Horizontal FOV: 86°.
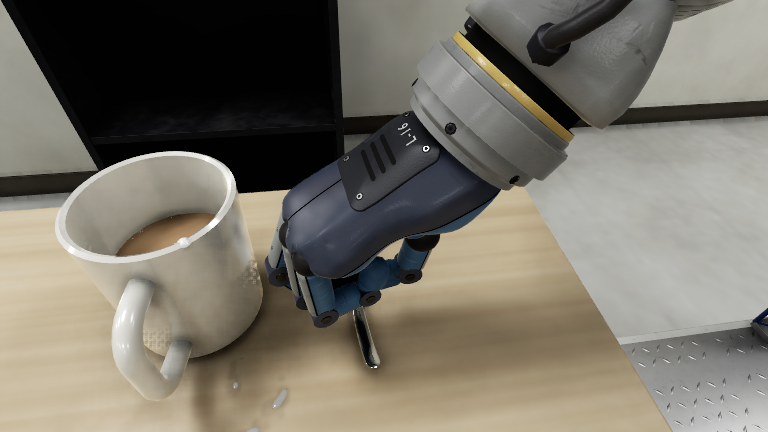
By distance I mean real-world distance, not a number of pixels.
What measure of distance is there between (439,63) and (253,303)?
180 millimetres

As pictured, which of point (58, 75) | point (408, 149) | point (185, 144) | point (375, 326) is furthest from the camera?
point (185, 144)

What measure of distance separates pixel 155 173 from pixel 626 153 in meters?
1.827

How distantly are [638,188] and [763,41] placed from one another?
84.7cm

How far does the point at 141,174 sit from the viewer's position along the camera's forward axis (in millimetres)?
226

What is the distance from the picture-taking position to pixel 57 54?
77.5 cm

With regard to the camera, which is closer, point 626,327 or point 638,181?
point 626,327

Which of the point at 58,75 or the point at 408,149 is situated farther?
the point at 58,75

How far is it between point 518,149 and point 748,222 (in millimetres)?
1733

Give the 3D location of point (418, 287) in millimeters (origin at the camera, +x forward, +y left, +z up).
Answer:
(279, -23, -49)

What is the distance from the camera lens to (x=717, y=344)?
0.855 meters

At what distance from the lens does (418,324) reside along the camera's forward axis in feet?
0.848

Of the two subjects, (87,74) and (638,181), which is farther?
(638,181)

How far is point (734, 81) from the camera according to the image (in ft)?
5.756

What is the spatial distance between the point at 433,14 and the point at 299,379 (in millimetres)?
1445

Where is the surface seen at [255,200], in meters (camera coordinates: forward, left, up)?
(0.337, 0.106, 0.013)

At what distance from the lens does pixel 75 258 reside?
177 millimetres

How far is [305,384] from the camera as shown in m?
0.229

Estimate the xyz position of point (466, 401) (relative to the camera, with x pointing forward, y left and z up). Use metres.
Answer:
(0.225, -0.045, -0.102)

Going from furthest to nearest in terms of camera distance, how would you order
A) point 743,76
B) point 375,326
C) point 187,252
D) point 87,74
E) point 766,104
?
point 766,104
point 743,76
point 87,74
point 375,326
point 187,252

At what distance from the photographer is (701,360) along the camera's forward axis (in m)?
0.828

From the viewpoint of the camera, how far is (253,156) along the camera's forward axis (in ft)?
4.439

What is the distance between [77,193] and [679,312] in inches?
53.49
